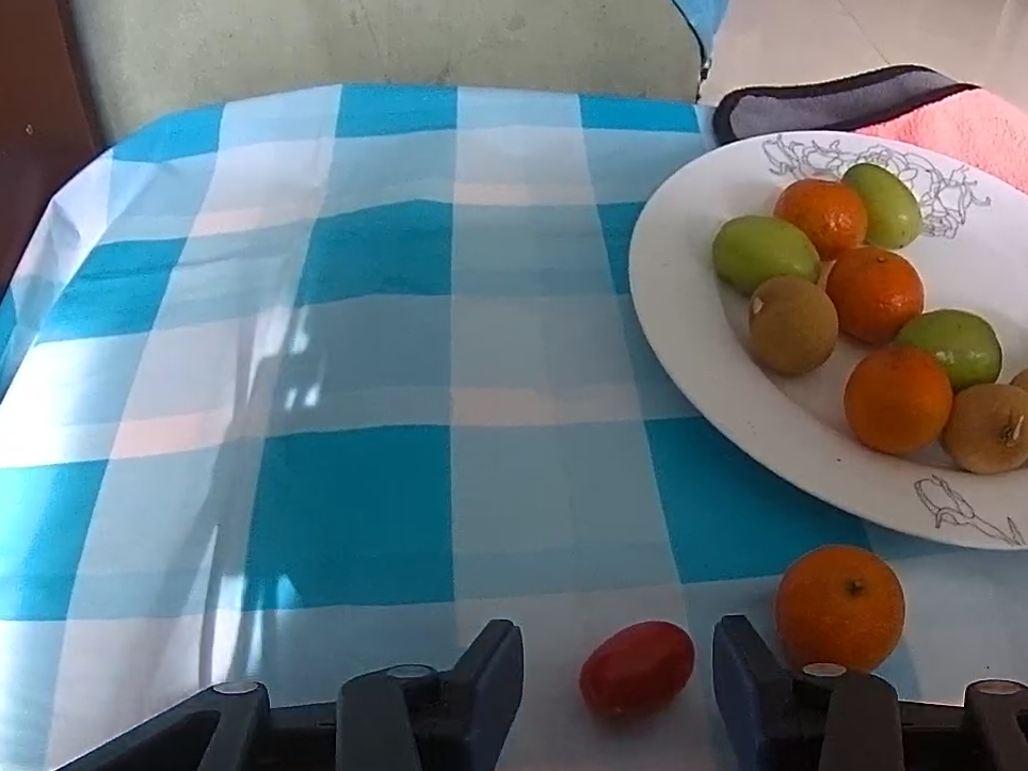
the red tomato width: 3 cm.
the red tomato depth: 17 cm.
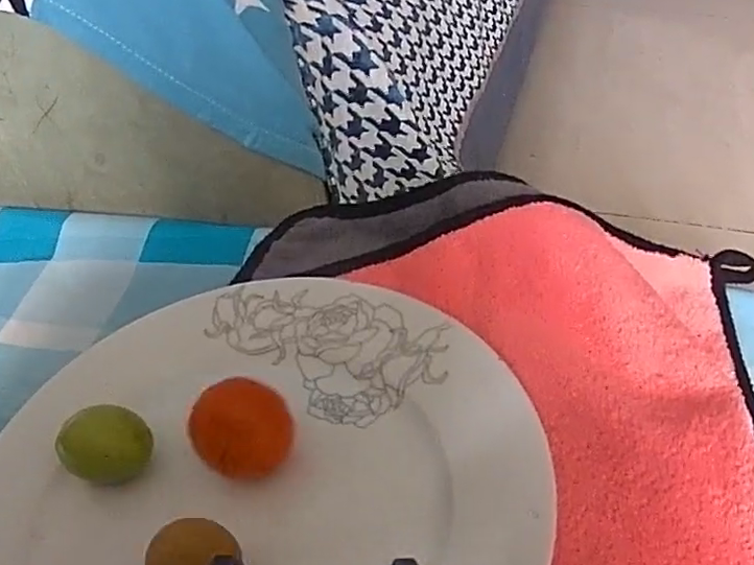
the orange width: 4 cm.
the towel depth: 21 cm.
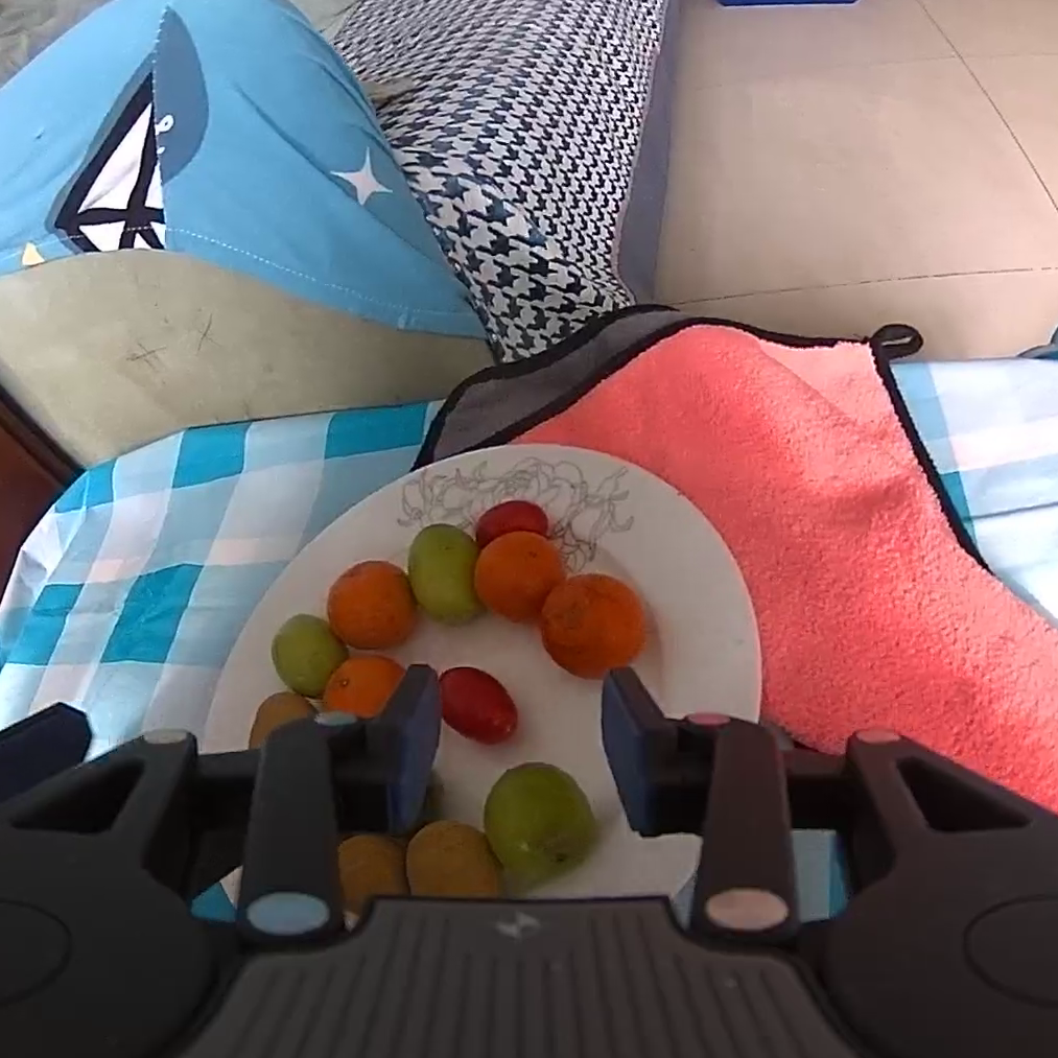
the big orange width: 3 cm.
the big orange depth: 22 cm.
